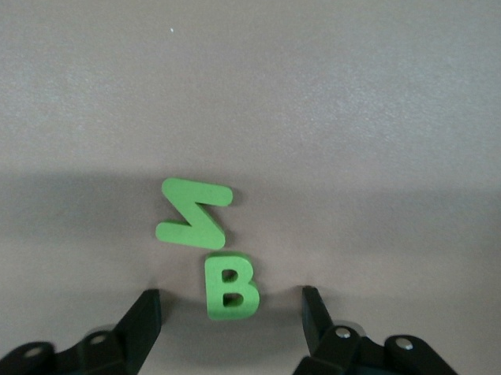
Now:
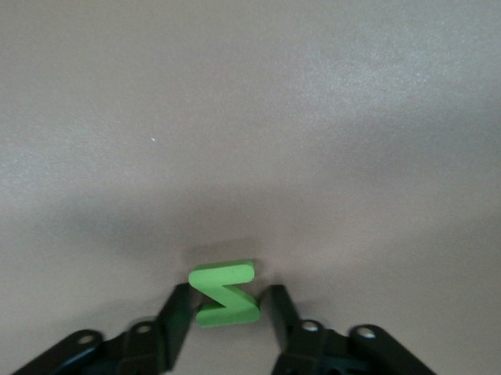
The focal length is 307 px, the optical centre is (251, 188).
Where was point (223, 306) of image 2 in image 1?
[189, 225]
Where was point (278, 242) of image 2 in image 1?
[265, 177]
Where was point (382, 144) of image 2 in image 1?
[395, 112]
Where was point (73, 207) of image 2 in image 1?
[59, 73]
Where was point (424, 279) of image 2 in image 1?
[393, 258]
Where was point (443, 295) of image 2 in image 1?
[406, 279]
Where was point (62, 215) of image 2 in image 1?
[44, 78]
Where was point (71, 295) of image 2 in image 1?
[24, 169]
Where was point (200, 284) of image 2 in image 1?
[173, 194]
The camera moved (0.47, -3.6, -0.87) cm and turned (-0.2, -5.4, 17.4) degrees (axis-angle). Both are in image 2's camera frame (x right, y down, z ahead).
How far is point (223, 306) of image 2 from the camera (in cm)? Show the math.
Same point in image 1: (189, 225)
Lens distortion: small
Without the rotation = (189, 225) rotated by (0.2, 5.4, -17.4) degrees = (232, 236)
Disparity in y = 236 − 306 = -70 px
Pixels from centre = 236 − 188 = 48 px
Depth = (focal length × move down − pixels from centre × move ahead) / disparity = (307 × (-3.6) − 48 × (-0.87)) / (-70) = (-1105.2 − (-41.76)) / (-70) = -1063.44 / (-70) = 15.2 cm
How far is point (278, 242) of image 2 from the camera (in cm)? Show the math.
Same point in image 1: (265, 177)
Lens distortion: small
Without the rotation = (265, 177) rotated by (0.2, 5.4, -17.4) degrees = (290, 168)
Disparity in y = 168 − 242 = -74 px
Pixels from centre = 168 − 188 = -20 px
Depth = (focal length × move down − pixels from centre × move ahead) / disparity = (307 × (-3.6) − (-20) × (-0.87)) / (-74) = (-1105.2 − 17.4) / (-74) = -1122.6 / (-74) = 15.2 cm
